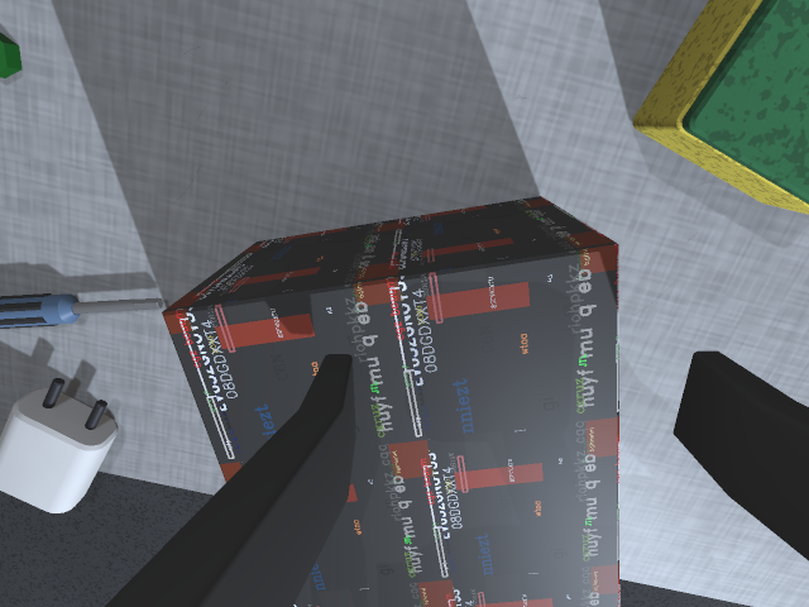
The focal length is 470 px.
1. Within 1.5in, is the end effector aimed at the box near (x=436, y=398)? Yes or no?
yes
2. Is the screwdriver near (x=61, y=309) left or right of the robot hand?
left
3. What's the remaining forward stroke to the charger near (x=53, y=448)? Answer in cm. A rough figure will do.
7cm
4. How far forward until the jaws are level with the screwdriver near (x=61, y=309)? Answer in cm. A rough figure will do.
8cm
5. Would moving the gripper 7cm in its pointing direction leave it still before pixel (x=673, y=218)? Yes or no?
yes
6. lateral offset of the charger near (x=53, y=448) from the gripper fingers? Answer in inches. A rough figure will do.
left: 7in
